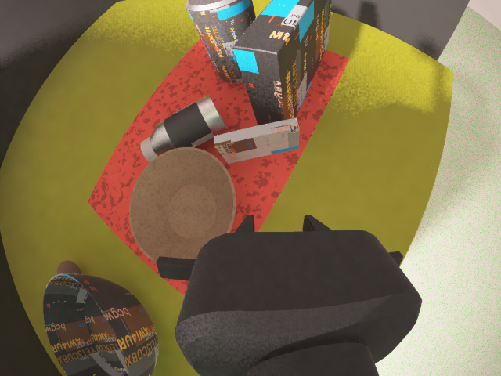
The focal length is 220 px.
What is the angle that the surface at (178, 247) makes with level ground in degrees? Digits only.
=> 50
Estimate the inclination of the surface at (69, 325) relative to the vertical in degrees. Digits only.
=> 11
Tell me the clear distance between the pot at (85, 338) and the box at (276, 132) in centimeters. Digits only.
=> 18.3
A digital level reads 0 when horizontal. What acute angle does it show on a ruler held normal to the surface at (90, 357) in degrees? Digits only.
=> 16
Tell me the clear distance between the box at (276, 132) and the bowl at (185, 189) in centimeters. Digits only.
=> 0.6
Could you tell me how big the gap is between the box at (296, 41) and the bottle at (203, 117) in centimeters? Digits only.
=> 3.3
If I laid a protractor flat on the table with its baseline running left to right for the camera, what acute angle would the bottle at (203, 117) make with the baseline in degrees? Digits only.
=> 25
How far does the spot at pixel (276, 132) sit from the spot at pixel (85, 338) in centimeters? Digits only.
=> 37.7
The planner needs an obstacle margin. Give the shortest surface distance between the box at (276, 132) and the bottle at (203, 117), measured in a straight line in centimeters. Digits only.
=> 1.9
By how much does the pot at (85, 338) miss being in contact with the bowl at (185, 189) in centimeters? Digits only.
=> 6.1
